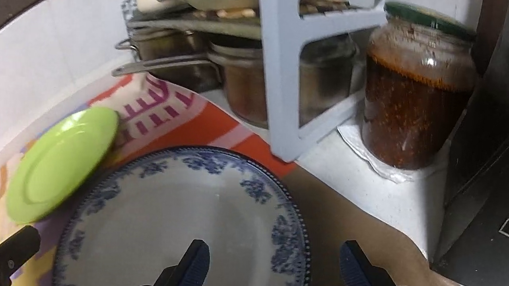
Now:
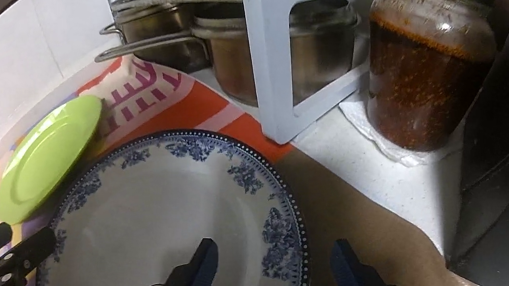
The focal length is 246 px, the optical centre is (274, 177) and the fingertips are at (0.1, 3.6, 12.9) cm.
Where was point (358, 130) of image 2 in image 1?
[353, 151]
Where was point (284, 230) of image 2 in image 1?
[290, 234]
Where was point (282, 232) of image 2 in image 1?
[288, 235]
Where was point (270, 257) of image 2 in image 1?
[278, 256]
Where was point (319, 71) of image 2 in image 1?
[320, 98]
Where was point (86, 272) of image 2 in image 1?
[103, 270]
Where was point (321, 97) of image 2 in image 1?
[322, 121]
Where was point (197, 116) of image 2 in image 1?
[209, 133]
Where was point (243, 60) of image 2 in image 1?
[254, 86]
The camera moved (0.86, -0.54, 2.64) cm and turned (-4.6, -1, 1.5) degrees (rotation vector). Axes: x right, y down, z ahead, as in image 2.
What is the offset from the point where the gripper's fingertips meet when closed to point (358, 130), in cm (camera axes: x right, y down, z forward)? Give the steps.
In image 1: (353, 151)
Lens distortion: small
With the camera's turn undone = (353, 151) rotated by (4.6, 1, -1.5) degrees = (358, 128)
Shift in y = 128 - 130 = -2 px, too small to triangulate
Estimated depth ≈ 20.0 cm
Right of the camera ≈ 7.3 cm
Down from the camera ≈ -4.1 cm
Offset = (right, down, depth) - fingertips = (7.3, -4.1, 20.0) - (0.1, 3.6, 12.9) = (7.2, -7.7, 7.1) cm
Between the fingers? no
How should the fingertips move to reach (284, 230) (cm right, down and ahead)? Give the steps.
In image 1: (290, 234)
Lens distortion: small
With the camera's turn undone = (290, 234) rotated by (4.6, 1, -1.5) degrees = (295, 213)
Shift in y = 213 - 230 = -17 px
Pixels from centre = 213 - 177 = 36 px
Depth = (focal length · move down - pixels from centre · move ahead) / shift = (246 · (-0.54) - 36 · 2.64) / (-17) = (-132.84 - 95.04) / (-17) = -227.88 / (-17) = 13.4 cm
Right of the camera = (x - centre x) · depth / focal length = (284 - 274) · 13.4 / 246 = 0.5 cm
Down from the camera = (y - centre y) · depth / focal length = (230 - 177) · 13.4 / 246 = 2.9 cm
Offset = (right, down, depth) - fingertips = (0.5, 2.9, 13.4) - (0.1, 3.6, 12.9) = (0.4, -0.7, 0.5) cm
Between the fingers? maybe
